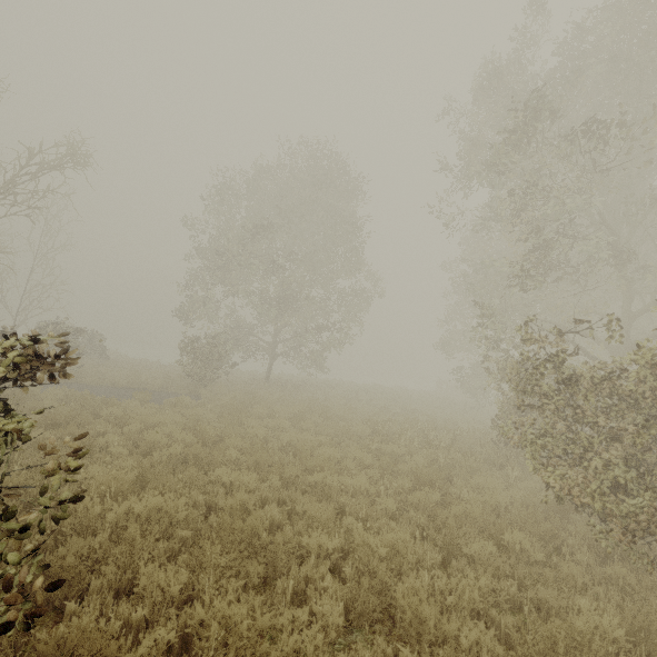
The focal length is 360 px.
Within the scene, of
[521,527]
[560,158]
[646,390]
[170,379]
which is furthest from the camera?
[170,379]

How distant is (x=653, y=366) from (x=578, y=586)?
3130 mm

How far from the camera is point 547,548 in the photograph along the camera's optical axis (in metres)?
5.55

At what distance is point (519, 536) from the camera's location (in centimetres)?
526

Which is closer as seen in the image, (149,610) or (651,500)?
(149,610)

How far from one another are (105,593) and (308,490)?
3717 millimetres

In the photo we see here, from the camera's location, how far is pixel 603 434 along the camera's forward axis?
5678 millimetres

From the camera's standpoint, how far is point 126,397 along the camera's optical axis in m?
15.2

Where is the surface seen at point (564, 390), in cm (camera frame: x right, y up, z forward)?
(402, -106, 597)

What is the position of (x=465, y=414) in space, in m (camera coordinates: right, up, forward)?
(8.33, -5.20, 21.46)

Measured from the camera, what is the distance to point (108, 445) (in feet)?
26.2

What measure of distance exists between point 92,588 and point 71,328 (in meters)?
17.9

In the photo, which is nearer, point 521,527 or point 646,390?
point 646,390

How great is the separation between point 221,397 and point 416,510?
11233 mm

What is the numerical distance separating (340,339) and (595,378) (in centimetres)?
1655

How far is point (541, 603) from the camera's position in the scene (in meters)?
4.22

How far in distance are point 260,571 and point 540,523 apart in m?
4.93

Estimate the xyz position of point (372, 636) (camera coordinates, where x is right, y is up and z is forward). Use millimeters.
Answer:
(479, -3293, 3791)

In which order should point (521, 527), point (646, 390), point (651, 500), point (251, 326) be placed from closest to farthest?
1. point (651, 500)
2. point (646, 390)
3. point (521, 527)
4. point (251, 326)

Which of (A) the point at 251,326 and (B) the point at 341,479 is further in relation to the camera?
(A) the point at 251,326

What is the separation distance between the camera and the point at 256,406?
1464 centimetres

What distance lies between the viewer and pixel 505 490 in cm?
831

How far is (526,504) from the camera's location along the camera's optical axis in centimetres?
733
